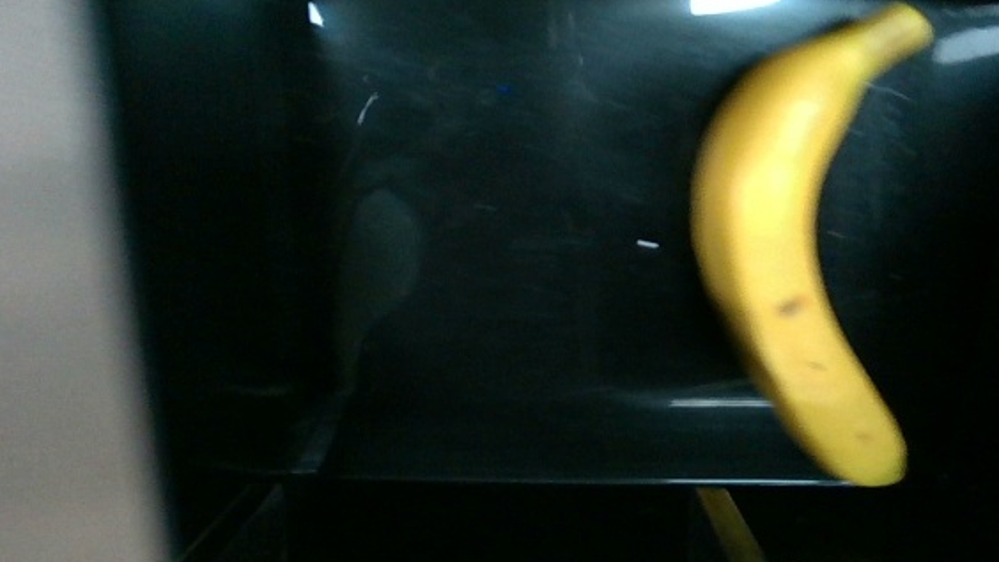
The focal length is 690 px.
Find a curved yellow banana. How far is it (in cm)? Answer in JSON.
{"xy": [774, 137], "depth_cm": 23.5}
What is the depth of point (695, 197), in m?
0.274
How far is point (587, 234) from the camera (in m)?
0.280
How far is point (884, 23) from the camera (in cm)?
24.6
